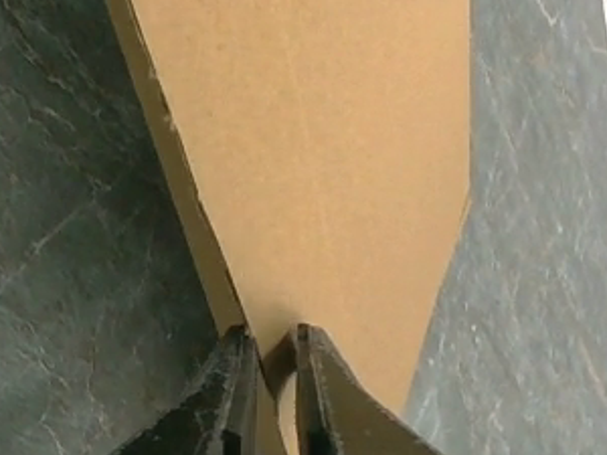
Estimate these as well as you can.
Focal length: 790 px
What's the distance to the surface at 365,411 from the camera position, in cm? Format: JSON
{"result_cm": 10.2}
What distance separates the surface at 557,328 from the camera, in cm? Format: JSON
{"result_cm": 47.3}
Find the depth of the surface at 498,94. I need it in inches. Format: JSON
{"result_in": 16.0}
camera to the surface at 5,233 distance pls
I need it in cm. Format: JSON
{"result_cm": 17.8}
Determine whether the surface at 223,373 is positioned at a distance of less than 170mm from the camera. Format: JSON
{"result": true}
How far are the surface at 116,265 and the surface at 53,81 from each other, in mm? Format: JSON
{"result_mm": 49}
